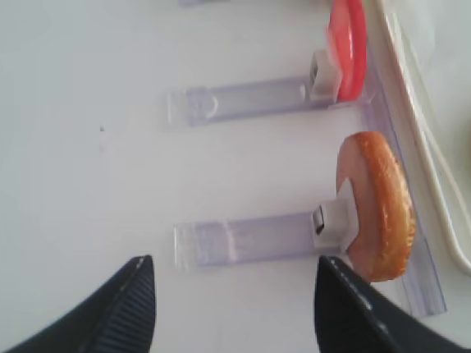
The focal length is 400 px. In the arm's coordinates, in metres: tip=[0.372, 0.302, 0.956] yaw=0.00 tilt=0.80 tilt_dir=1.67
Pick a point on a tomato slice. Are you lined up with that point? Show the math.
Tomato slice: pixel (348, 29)
Spot straight below the gripper: (258, 322)
Error right in the image: about 0.074 m
Error up in the image: about 0.191 m
Image right, in the arm's axes = (cos(yaw), sin(yaw)) = (cos(0.00), sin(0.00)) = (1.000, 0.000)
Image up, in the arm's axes = (-sin(yaw), cos(yaw)) = (0.000, 1.000)
Move = error right * image right + error up * image up = 0.074 * (1.000, 0.000) + 0.191 * (0.000, 1.000) = (0.074, 0.191) m
Target = tip + move = (0.372, 0.302) + (0.074, 0.191) = (0.446, 0.493) m
Distance to move = sqrt(0.074^2 + 0.191^2) = 0.205 m
Lined up (within 0.02 m)? 0.205 >= 0.02, so no
